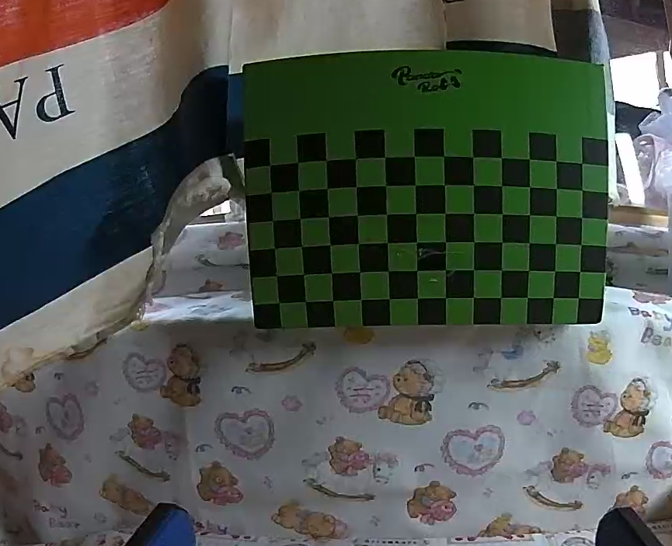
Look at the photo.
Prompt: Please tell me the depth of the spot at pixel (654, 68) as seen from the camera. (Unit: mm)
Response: The z-distance from the camera to the spot at pixel (654, 68) is 1259 millimetres.

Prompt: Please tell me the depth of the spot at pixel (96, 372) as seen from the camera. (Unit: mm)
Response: The z-distance from the camera to the spot at pixel (96, 372) is 265 millimetres.

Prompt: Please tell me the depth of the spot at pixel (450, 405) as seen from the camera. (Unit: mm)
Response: The z-distance from the camera to the spot at pixel (450, 405) is 243 millimetres.

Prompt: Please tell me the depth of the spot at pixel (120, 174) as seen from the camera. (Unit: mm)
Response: The z-distance from the camera to the spot at pixel (120, 174) is 255 millimetres.

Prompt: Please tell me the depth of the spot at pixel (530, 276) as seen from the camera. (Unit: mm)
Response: The z-distance from the camera to the spot at pixel (530, 276) is 209 millimetres.

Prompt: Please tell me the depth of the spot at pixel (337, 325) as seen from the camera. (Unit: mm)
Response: The z-distance from the camera to the spot at pixel (337, 325) is 225 millimetres.

